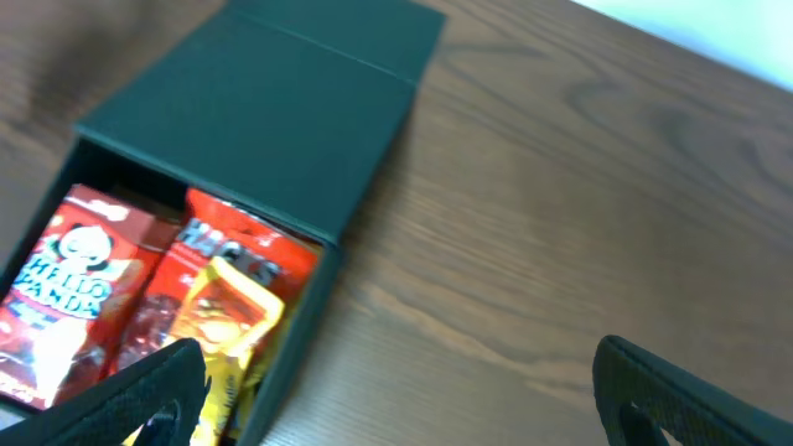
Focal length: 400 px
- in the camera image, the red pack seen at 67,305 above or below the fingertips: above
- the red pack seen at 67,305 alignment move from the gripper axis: left: 213 mm; down: 87 mm
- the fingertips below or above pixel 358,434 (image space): above
